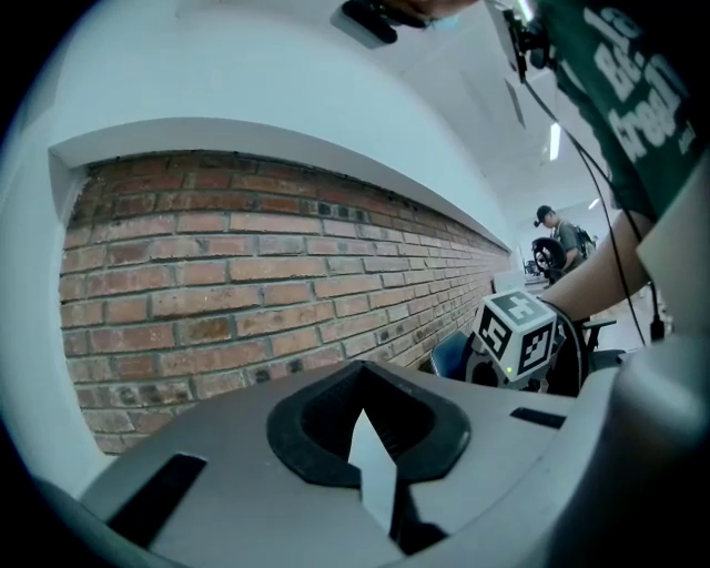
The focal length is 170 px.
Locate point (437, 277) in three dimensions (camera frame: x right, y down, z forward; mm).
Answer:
(402, -29, 791)

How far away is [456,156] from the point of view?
109.5 cm

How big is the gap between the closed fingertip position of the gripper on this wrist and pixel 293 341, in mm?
315

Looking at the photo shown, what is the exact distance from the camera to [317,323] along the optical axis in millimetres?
412

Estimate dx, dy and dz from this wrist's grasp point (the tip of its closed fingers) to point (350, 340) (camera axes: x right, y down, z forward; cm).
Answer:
(-2.9, 10.6, 34.7)

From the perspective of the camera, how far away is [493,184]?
2.701 metres

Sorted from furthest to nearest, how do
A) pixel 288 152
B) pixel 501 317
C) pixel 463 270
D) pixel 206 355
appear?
pixel 463 270 → pixel 288 152 → pixel 206 355 → pixel 501 317

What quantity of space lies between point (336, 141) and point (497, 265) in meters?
2.523

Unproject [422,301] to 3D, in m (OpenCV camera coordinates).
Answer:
(0.274, 0.074, 0.681)

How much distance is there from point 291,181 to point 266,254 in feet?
0.765

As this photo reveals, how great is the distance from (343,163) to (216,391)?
0.646m

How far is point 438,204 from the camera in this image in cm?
73.5

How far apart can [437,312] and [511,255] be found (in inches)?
154.03

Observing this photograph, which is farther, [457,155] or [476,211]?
[457,155]

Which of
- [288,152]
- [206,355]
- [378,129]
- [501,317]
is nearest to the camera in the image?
[501,317]

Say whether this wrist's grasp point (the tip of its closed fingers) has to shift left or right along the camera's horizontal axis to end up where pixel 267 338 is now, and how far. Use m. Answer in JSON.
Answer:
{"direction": "left", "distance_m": 0.207}

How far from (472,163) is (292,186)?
239.1cm

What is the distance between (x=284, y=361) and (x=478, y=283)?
4.797ft

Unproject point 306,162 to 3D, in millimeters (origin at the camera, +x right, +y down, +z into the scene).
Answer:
(-141, -338, 396)

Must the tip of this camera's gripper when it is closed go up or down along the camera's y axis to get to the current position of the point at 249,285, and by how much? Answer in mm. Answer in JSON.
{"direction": "up", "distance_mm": 49}

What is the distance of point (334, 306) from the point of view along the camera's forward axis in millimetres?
447

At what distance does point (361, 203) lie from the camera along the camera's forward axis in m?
0.561

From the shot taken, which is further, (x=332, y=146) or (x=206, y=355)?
(x=332, y=146)

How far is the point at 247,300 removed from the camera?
32.6cm

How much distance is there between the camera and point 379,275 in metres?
0.560

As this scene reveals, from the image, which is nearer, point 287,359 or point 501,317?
point 501,317

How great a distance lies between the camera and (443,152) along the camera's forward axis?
85.6 cm
